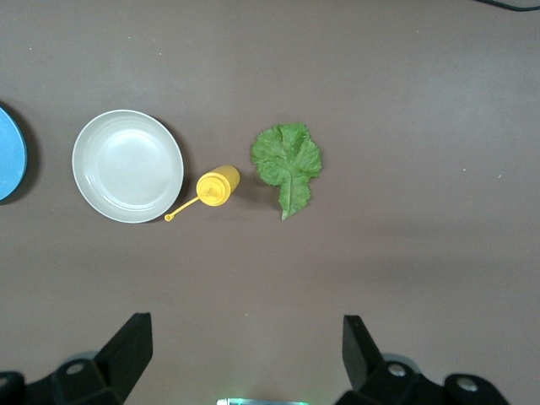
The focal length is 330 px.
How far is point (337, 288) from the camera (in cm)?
62.5
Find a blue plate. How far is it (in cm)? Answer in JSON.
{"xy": [12, 141], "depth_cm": 57.3}
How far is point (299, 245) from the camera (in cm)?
61.0
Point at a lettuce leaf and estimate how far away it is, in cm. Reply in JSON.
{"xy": [285, 156], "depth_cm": 56.5}
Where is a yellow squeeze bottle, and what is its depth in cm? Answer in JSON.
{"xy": [216, 185], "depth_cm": 43.8}
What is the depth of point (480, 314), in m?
0.626
